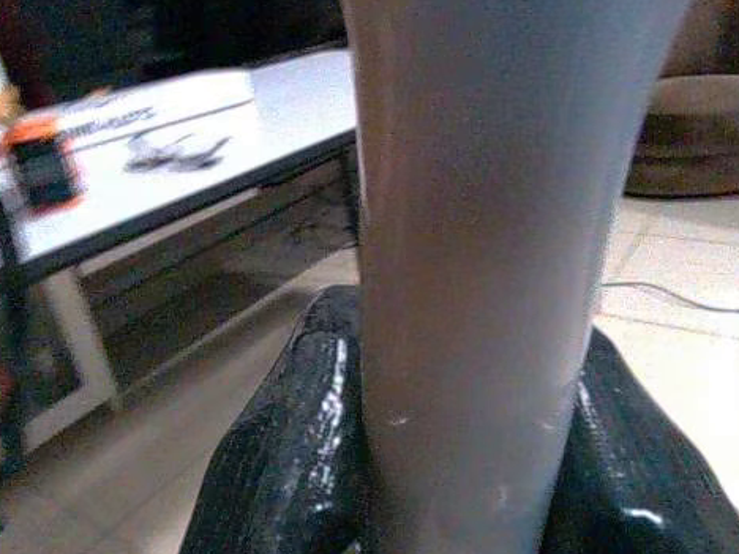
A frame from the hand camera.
<question>Checking: how far is the surface at (453, 423) from my camera right now?</question>
<answer>5.7 cm</answer>
<question>So how far away from us is the surface at (130, 191) in this picture?</question>
<answer>63.0 cm</answer>
<question>Does the surface at (234, 86) lie farther from the camera than the surface at (326, 385)?</question>
<answer>Yes</answer>
<question>Guess how far the surface at (152, 196) is from the lens.</question>
<answer>62.9 cm</answer>
<question>If I'm looking through this camera, how far away is the surface at (389, 428)?</question>
<answer>6.2 cm</answer>
<question>Distance of the surface at (308, 379) from the lens?</question>
<answer>6.8 cm</answer>
